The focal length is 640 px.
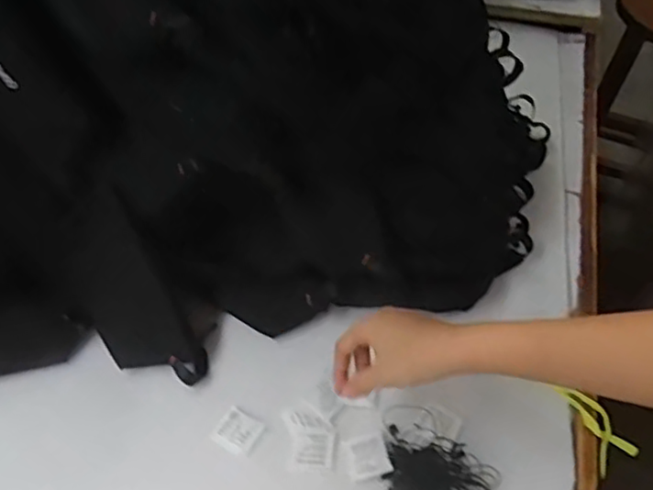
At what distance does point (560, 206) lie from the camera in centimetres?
78.9

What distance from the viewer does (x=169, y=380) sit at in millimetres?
648

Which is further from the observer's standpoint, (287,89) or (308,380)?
(308,380)

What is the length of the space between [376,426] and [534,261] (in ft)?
0.89

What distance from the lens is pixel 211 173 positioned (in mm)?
620

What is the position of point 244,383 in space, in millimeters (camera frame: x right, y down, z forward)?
(-84, 141, 654)

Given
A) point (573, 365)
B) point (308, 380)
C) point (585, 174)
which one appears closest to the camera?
point (573, 365)

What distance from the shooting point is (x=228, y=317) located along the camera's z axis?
2.275 ft

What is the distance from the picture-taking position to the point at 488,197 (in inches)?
27.78

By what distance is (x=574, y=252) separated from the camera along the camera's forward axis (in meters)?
0.75

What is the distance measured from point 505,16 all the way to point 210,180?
0.60 m

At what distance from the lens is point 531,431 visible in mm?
622

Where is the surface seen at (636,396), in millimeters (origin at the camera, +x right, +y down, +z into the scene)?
(202, 99, 417)

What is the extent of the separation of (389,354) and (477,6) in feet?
1.32

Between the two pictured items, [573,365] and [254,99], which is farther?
[254,99]

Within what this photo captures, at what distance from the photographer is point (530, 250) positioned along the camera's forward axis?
73.6cm

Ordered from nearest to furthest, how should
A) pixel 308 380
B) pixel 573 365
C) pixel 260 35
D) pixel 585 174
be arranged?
pixel 573 365, pixel 260 35, pixel 308 380, pixel 585 174

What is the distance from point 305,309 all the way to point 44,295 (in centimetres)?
26.7

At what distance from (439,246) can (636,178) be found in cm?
107.8

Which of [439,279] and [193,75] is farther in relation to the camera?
[439,279]

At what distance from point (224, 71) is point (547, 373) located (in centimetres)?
36.8

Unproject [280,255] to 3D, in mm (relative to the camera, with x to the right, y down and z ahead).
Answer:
(-47, 11, 655)

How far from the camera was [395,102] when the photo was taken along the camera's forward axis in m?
0.62
